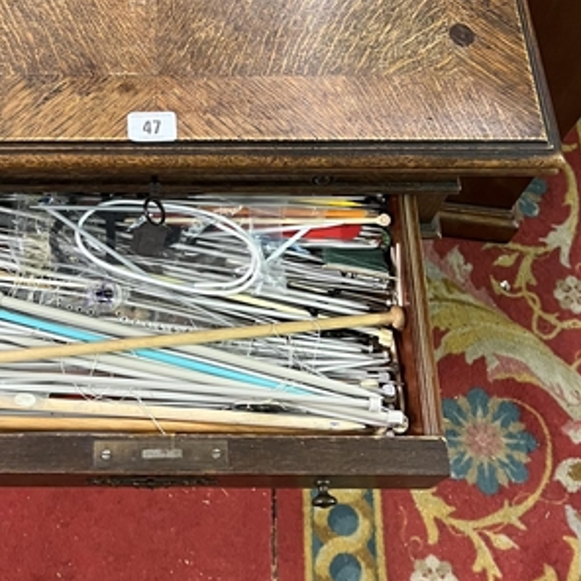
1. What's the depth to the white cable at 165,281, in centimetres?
98.7
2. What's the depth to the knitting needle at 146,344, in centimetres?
96.3
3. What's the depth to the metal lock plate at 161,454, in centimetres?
90.8
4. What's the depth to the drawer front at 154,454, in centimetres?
91.0
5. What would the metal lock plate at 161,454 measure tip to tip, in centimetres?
8.3
